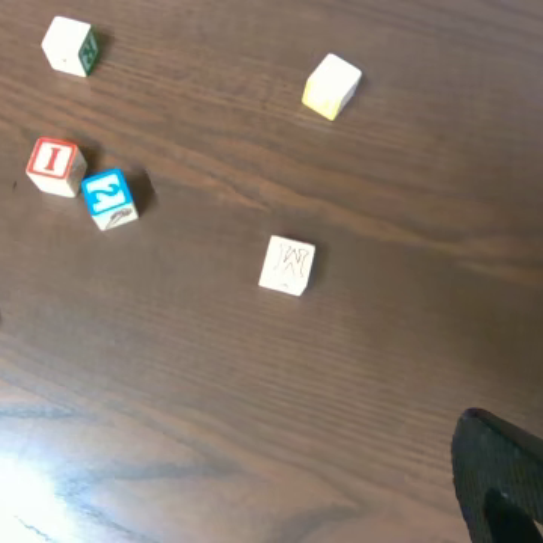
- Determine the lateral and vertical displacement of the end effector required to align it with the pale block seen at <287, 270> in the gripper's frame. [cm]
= 5.2 to the right, then 6.4 down
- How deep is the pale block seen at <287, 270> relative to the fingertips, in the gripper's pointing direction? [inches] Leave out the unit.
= 8.8
